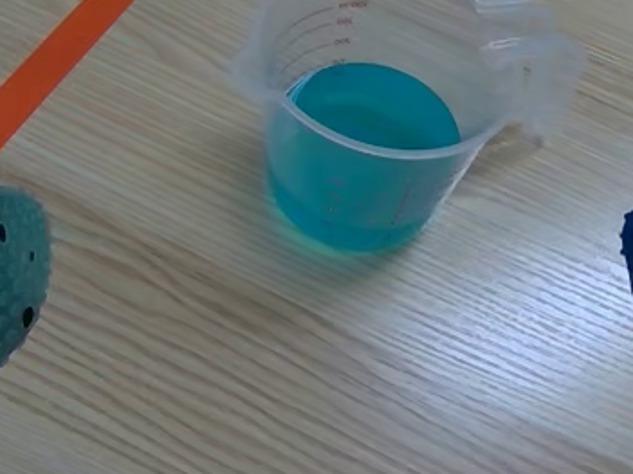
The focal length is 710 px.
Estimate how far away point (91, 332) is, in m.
0.269
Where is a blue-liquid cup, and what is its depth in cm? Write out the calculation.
Location: (385, 71)
Endpoints: (267, 168), (488, 0)
Apparent size = sqrt((488 - 267)^2 + (168 - 0)^2) = 278 px
True size ≈ 10.7 cm
Distance = focal length * true size / apparent size = 710 * 10.7 / 278 = 27.3 cm
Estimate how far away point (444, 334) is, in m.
0.292
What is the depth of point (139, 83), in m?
0.320
